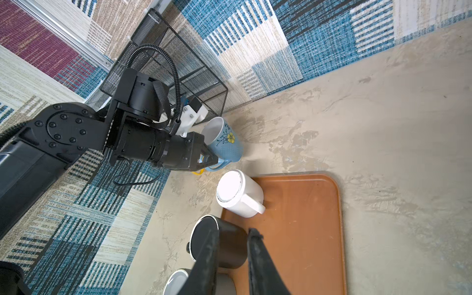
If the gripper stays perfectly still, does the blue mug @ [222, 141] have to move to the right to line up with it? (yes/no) yes
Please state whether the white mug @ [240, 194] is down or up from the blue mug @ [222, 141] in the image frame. down
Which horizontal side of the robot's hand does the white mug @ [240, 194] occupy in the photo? right
